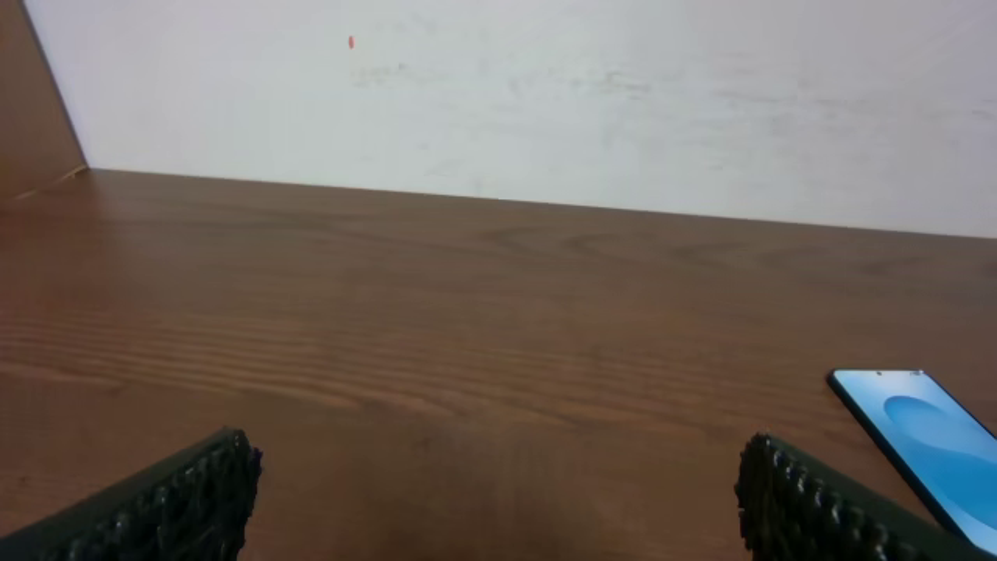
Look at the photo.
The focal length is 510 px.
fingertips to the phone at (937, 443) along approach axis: 16.5 centimeters
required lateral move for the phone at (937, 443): right
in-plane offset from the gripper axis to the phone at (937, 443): right: 27.0 centimeters; down: 15.6 centimeters
